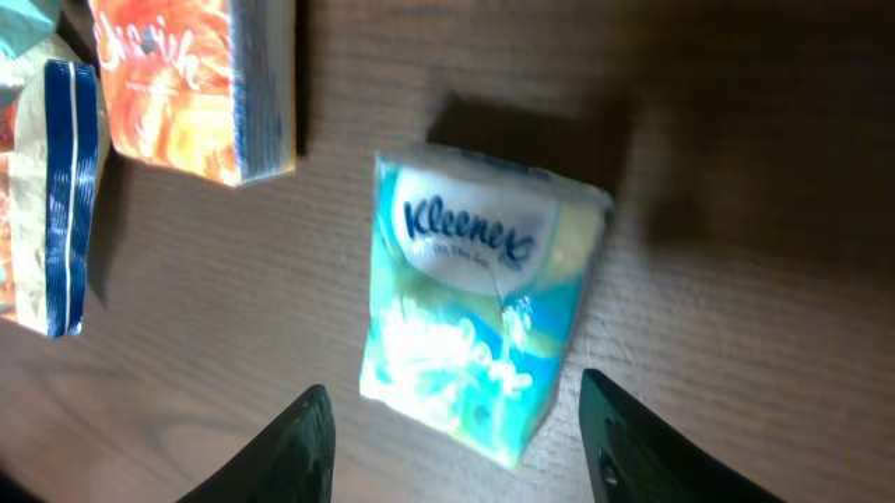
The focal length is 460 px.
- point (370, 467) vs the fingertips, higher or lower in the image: Lower
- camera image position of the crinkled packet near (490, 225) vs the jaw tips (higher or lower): Higher
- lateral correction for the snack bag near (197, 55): Left
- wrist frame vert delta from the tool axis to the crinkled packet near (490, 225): 37 mm up
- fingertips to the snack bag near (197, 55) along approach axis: 46 mm
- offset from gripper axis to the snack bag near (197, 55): 59 mm left, then 69 mm up
